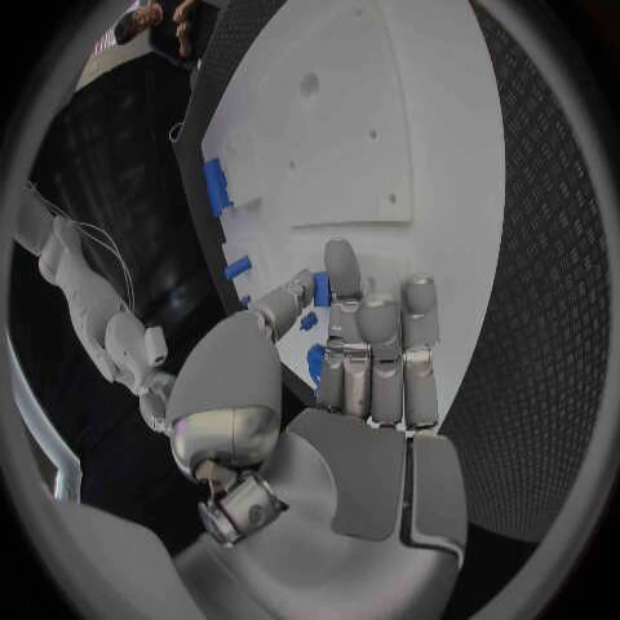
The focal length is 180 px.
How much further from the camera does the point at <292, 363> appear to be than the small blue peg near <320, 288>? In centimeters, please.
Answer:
18.3
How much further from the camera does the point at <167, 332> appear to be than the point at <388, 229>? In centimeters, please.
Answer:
55.6
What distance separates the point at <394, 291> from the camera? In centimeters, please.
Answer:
10.8
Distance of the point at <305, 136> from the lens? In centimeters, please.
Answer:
10.2
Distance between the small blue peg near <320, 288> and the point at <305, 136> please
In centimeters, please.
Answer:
9.2
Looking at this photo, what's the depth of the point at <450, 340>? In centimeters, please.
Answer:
9.5
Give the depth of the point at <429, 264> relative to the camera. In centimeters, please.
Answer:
8.9
